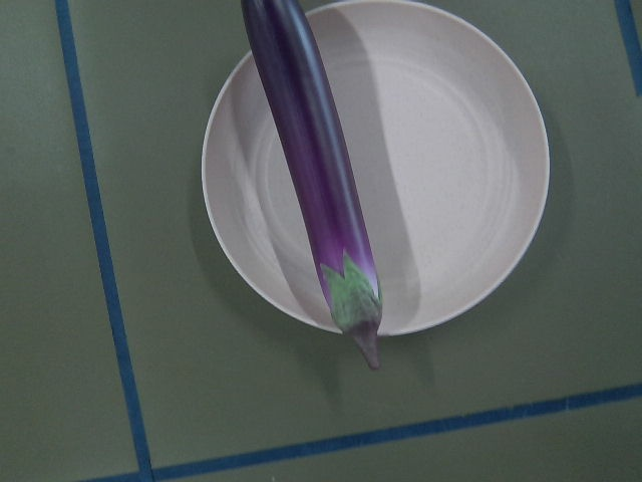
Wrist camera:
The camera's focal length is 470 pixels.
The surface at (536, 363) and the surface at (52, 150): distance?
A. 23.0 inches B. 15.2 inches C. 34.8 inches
B
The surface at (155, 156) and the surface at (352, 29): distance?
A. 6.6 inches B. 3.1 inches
A
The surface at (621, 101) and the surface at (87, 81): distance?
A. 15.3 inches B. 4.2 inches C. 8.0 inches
A
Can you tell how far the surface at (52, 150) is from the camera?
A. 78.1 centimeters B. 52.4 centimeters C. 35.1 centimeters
C
